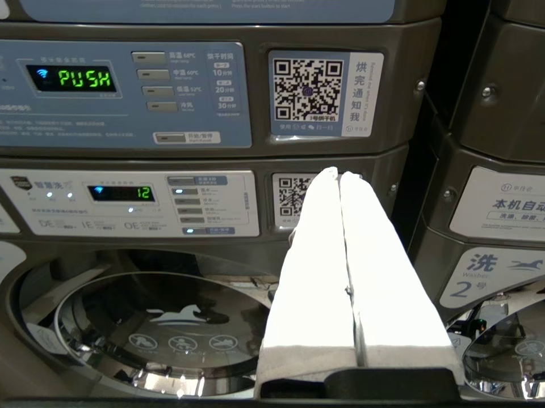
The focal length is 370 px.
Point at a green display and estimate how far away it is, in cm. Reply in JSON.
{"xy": [86, 78], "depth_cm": 31.7}
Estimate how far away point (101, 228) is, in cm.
44.6
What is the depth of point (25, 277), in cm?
57.1
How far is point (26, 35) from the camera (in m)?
0.29
